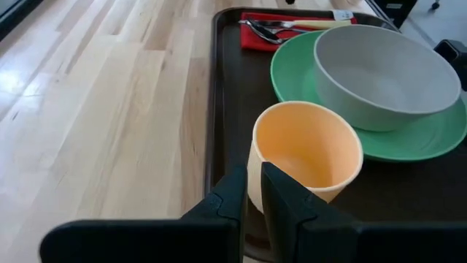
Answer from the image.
| the cup at <306, 156> camera range | 10.0in. |
| the cup at <306, 156> left-right relation to gripper | Right. |
